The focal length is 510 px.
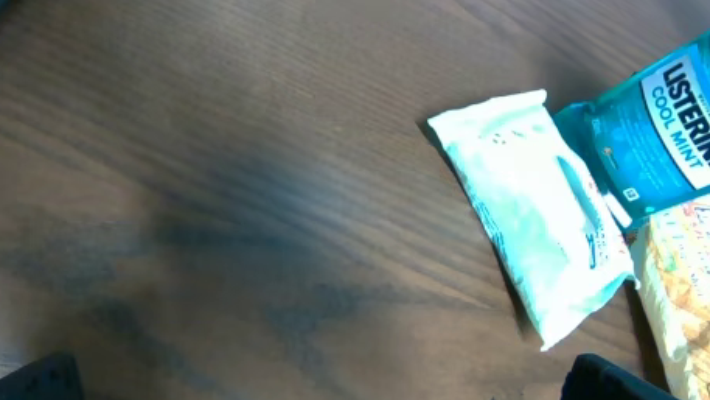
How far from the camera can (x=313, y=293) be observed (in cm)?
21.2

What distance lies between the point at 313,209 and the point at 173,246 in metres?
0.063

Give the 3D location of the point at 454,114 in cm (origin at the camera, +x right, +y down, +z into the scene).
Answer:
(5.1, -4.4, 26.8)

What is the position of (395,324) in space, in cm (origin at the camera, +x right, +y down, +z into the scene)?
(1.7, 5.5, 22.4)

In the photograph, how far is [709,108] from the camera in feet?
0.756

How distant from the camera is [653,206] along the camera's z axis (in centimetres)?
26.4

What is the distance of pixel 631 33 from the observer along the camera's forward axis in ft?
1.293

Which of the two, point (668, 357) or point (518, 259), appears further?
point (668, 357)

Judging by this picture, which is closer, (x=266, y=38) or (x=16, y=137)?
(x=16, y=137)

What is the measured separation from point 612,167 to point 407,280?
124 millimetres

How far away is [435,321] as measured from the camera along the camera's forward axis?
235 mm

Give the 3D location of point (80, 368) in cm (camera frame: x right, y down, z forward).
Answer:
(-9.4, 5.7, 16.4)

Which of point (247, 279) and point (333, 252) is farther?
point (333, 252)

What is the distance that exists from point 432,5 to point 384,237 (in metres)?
0.155

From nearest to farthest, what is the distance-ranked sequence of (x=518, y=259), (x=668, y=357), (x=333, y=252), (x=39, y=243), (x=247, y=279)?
(x=39, y=243)
(x=247, y=279)
(x=333, y=252)
(x=518, y=259)
(x=668, y=357)

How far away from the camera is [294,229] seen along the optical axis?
21.8cm

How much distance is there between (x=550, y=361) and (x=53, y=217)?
234 mm

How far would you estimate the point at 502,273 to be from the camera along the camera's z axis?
0.857 feet

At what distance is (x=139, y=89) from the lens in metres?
0.207

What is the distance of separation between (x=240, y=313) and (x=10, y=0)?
15.7cm

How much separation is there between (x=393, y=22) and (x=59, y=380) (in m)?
0.252

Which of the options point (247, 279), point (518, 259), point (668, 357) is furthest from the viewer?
point (668, 357)

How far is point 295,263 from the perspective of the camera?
0.699ft
